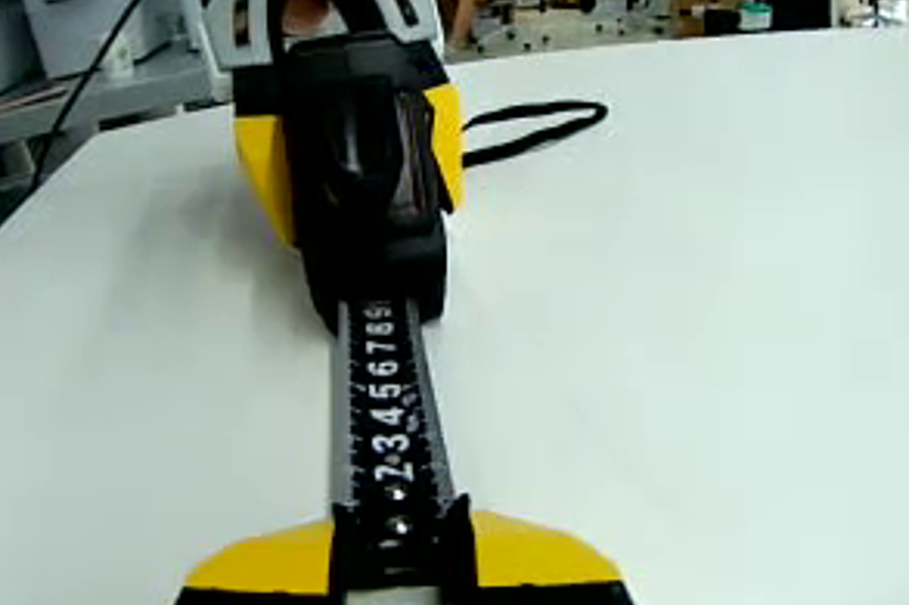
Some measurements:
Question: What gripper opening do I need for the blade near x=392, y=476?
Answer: 2.3cm

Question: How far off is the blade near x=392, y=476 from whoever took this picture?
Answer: 13.2cm

